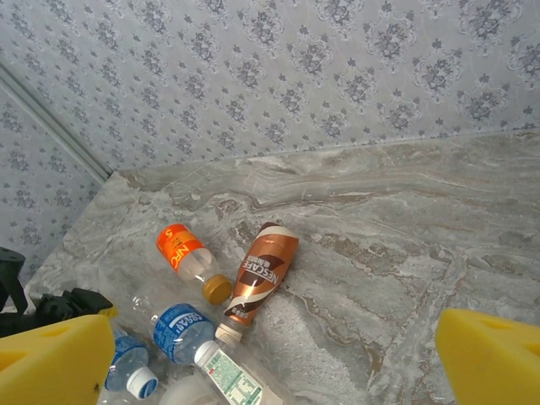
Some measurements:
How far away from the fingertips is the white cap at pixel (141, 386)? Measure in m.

0.367 m.

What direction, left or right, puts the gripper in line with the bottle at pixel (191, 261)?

Left.

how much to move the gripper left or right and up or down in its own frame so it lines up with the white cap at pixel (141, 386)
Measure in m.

0.151 m left and 0.281 m down.

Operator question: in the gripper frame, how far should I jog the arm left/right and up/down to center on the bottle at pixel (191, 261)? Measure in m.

0.116 m left and 0.212 m down.

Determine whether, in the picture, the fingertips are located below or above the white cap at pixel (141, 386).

Above.

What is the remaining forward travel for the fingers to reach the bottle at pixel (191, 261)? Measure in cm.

33.3 cm.

